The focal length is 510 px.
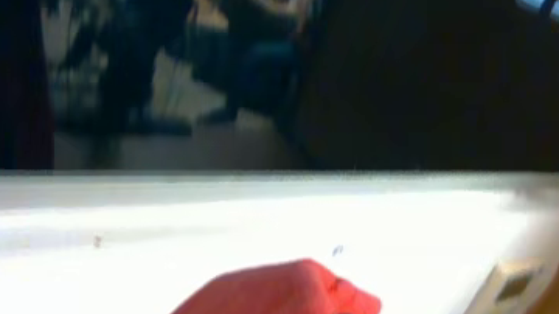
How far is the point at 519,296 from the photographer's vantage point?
2.631 feet

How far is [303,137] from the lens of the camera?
1.615 feet

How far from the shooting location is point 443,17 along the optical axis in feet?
1.584

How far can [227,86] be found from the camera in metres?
0.427

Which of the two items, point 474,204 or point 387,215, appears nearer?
point 387,215

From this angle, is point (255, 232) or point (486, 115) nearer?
point (255, 232)

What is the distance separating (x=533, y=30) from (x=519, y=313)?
21.86 inches

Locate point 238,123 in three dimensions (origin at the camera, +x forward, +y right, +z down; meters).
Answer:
(0.451, -0.035, -0.029)

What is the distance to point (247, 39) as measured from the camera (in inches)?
16.26

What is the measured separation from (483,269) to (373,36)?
0.432m

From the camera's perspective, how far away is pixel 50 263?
38.0 centimetres

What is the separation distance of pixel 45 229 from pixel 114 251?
0.052 metres

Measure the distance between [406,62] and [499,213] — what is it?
282 millimetres

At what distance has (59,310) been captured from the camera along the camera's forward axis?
40.5 centimetres

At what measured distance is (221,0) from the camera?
38.9 centimetres

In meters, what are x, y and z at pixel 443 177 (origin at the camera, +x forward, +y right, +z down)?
(0.615, 0.205, 0.026)

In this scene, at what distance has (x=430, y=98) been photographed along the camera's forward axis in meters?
0.539

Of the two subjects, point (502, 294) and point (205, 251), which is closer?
point (205, 251)

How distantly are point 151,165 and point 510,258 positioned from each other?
1.866 ft

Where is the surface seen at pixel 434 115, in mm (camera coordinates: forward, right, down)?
(557, 175, -47)

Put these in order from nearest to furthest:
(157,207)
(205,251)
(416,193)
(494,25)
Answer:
(157,207) < (205,251) < (494,25) < (416,193)

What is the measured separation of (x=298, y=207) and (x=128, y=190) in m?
0.153

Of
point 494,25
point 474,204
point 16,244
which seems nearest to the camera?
point 16,244
